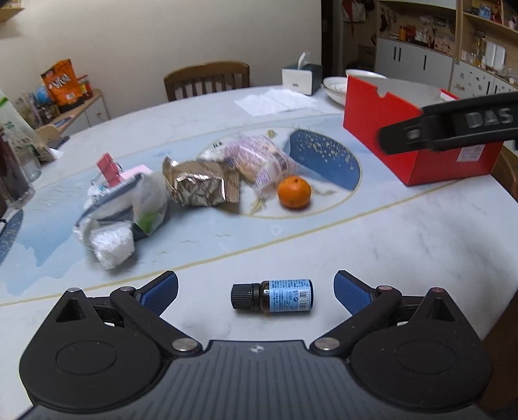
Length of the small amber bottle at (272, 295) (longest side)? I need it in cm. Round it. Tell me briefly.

Around 6 cm long.

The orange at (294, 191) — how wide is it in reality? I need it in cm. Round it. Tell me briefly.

I'd estimate 4 cm.

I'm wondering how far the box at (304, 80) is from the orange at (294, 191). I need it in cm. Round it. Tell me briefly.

Around 47 cm.

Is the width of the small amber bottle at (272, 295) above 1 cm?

yes

